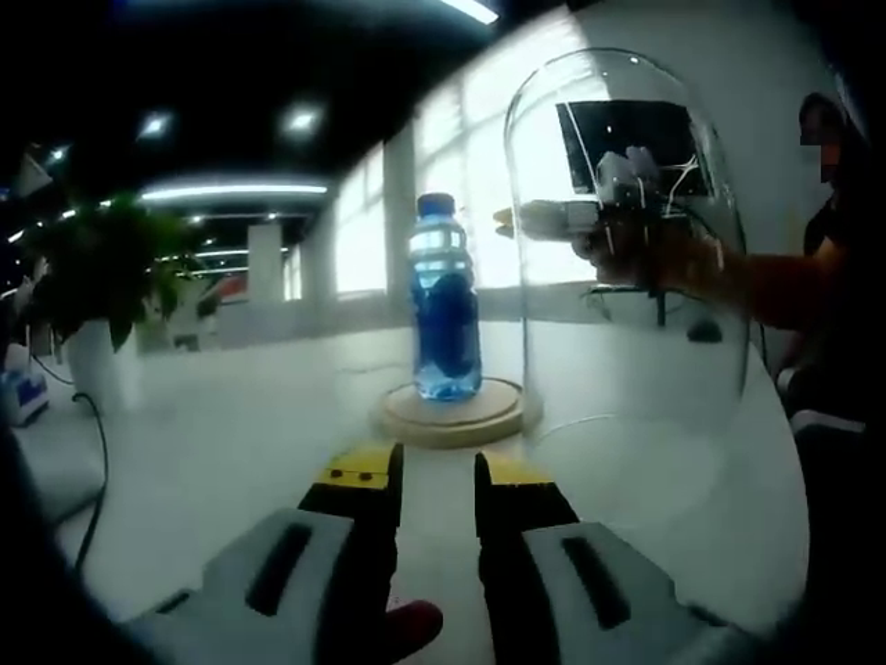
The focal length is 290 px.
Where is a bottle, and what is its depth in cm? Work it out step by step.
Position in the image: (447, 374)
Endpoints: (413, 298), (476, 295)
Apparent span = sqrt((476 - 413)^2 + (298 - 295)^2) = 63 px
Physical span ≈ 5.9 cm
Depth = focal length * physical span / apparent span = 290 * 5.9 / 63 = 27.2 cm
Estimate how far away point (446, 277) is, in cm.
26.6
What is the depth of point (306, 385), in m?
0.41
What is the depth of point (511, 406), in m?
0.26
